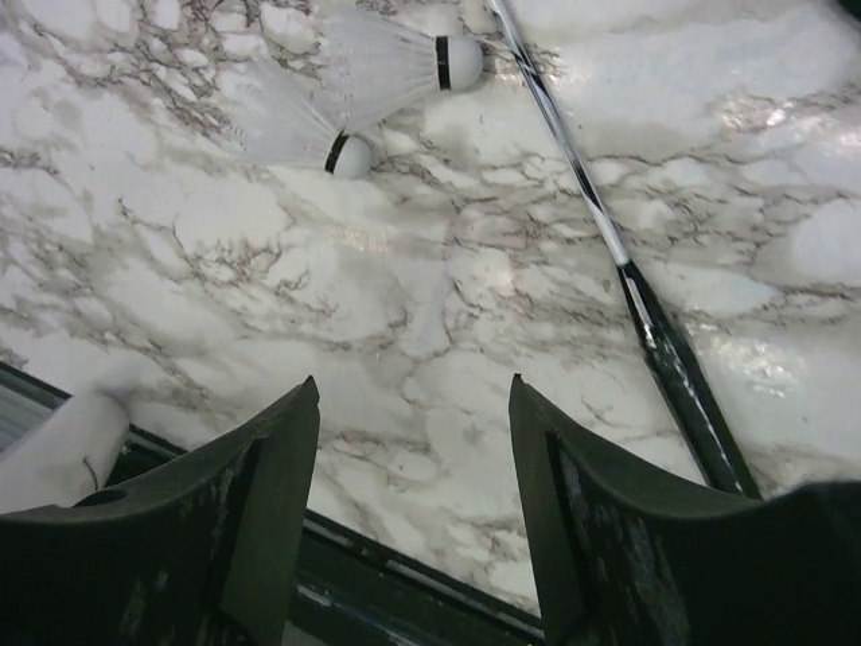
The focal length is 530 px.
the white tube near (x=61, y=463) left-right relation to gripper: left
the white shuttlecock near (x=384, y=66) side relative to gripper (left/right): left
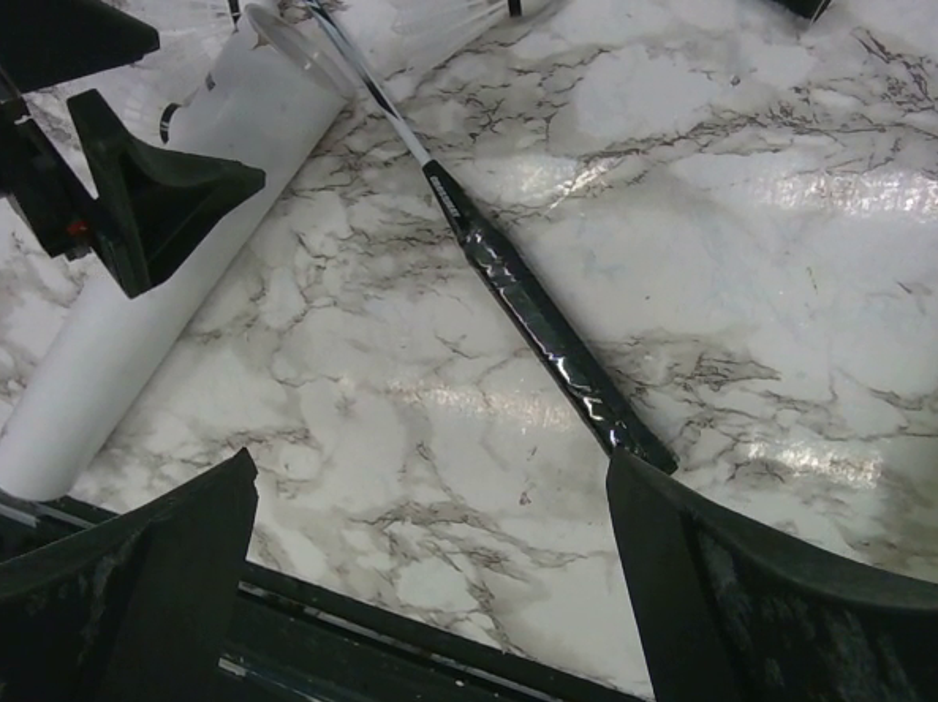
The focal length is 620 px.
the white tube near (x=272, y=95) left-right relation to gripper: left
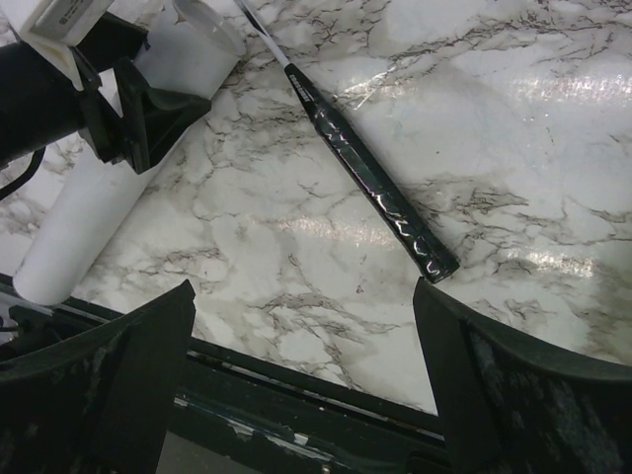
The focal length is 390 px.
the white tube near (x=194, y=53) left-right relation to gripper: left
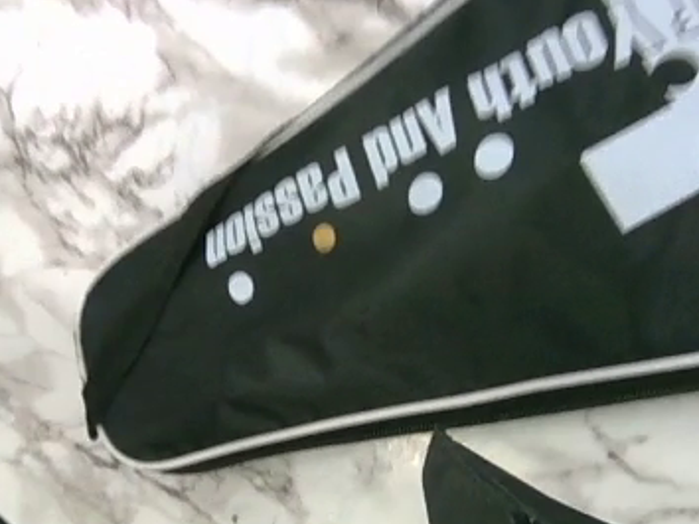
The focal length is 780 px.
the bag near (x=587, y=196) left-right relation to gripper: right
